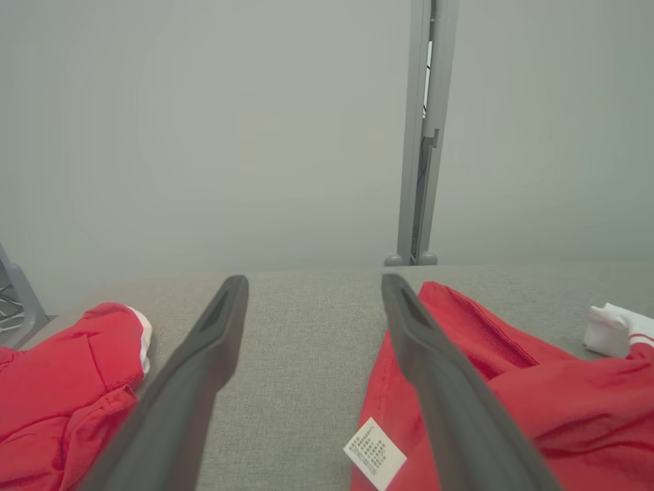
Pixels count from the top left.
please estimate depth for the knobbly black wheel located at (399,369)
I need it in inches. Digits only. not visible
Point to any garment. (565,409)
